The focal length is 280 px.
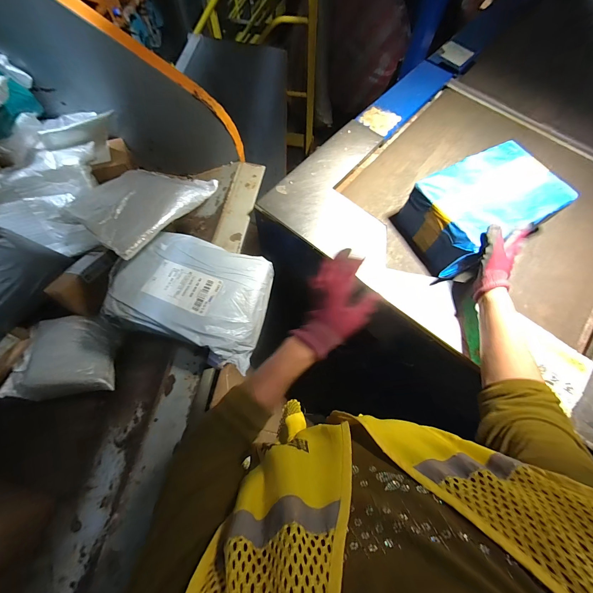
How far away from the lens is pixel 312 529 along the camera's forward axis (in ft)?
0.710

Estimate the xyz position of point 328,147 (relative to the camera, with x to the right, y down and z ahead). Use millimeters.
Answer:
(81, -385, 710)

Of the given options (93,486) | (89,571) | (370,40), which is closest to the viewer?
(89,571)

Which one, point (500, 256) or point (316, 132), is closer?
point (500, 256)

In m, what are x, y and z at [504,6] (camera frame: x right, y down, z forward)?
(0.861, -1.198, 1.140)

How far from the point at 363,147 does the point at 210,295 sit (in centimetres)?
55.2

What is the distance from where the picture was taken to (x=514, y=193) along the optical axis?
22.30 inches

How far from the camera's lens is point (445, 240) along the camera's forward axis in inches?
22.11

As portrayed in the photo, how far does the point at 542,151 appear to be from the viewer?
0.759m

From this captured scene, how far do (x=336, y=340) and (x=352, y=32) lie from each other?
184.3cm

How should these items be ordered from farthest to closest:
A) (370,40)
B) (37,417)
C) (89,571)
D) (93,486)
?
(370,40) → (37,417) → (93,486) → (89,571)

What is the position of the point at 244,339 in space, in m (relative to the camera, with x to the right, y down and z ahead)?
(-0.093, 0.077, 0.493)

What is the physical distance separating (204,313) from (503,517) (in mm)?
438

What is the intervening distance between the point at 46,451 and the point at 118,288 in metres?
0.390

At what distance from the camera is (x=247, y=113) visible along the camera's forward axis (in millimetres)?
1358

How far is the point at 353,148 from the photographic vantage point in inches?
27.94

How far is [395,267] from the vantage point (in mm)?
632

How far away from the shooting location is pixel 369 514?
0.741 feet

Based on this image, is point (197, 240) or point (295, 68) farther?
point (295, 68)

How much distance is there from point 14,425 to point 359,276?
30.86 inches

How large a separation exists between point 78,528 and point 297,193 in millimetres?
759

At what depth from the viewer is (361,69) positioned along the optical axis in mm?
1562

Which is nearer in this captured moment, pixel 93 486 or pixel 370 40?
pixel 93 486
